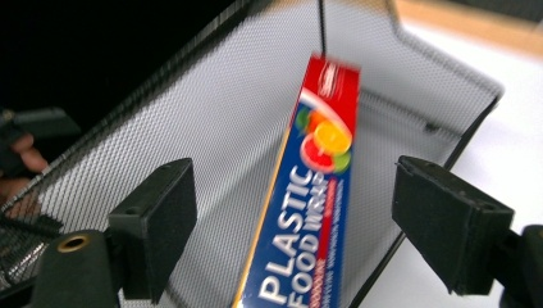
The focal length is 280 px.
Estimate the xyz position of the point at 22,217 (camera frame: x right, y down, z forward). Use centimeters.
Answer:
(-16.2, 4.2, 18.0)

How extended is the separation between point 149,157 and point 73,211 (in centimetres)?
10.9

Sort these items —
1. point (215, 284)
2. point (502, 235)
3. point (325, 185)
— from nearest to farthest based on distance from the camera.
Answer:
1. point (502, 235)
2. point (325, 185)
3. point (215, 284)

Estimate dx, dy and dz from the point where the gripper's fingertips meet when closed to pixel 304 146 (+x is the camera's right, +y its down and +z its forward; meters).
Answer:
(0.015, -0.012, 0.093)

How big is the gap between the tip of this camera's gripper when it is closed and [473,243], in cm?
6.3

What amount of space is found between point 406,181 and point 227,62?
1.245 ft

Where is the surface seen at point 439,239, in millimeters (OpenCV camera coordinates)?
(47, 24, 77)

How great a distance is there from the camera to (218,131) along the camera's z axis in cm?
35.8

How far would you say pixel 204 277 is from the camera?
0.27m

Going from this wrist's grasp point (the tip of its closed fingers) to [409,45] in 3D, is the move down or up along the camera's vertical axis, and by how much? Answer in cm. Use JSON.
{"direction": "up", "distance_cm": 10.5}

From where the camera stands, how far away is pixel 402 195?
0.308 feet

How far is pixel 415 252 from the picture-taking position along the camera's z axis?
0.791 ft

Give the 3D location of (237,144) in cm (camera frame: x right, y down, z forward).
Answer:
(-4.1, -1.1, 34.2)

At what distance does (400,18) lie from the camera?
0.40 metres

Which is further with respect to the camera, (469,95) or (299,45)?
(299,45)

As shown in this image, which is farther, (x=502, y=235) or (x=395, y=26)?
(x=395, y=26)

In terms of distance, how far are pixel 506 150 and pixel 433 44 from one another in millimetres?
164

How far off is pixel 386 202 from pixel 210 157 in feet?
0.67

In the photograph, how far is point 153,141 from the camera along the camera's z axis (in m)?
0.37

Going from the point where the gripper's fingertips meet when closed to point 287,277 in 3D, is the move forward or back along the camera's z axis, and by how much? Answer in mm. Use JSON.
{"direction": "forward", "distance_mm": 36}

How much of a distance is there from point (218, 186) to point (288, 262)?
17.9 centimetres

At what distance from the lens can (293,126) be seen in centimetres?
21.6

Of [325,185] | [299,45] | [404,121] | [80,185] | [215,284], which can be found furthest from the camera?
[299,45]

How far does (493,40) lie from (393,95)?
0.544ft

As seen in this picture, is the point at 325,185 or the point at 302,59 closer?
the point at 325,185

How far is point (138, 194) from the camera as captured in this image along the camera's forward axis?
0.242ft

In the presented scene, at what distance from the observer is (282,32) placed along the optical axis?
433mm
